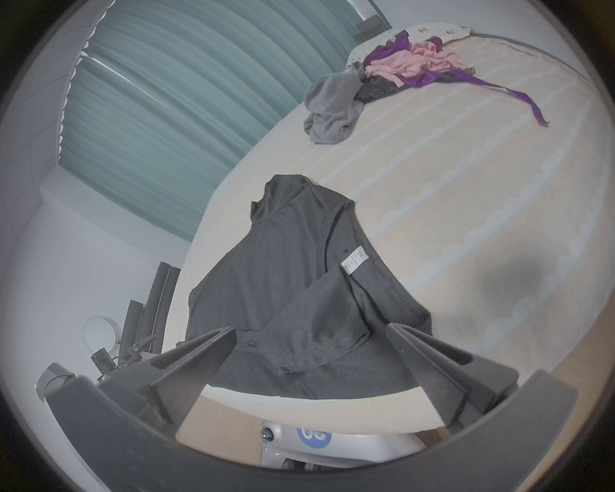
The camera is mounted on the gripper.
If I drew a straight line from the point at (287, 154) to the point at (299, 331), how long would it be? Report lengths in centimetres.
51.7
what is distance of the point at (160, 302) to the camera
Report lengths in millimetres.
1589
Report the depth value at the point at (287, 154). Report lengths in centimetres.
50.3
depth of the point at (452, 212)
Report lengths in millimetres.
135
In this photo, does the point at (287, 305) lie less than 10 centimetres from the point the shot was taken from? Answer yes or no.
No.
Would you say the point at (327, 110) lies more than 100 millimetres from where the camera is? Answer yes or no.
Yes.
